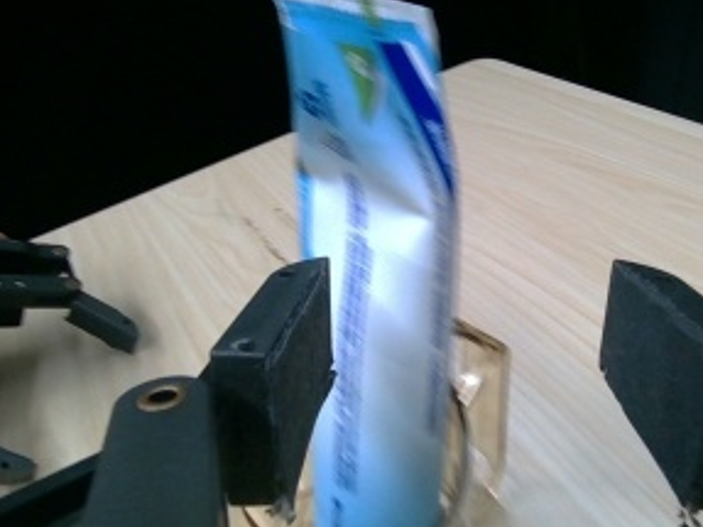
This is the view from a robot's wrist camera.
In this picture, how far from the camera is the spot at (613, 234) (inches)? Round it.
Around 13 inches

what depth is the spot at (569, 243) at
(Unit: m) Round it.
Around 0.32 meters

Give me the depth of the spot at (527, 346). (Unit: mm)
Around 269 millimeters

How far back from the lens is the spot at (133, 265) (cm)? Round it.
Around 40 centimeters

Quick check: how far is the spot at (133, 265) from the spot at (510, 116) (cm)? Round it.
Around 33 centimeters

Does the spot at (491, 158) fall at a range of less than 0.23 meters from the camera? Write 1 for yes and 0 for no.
0

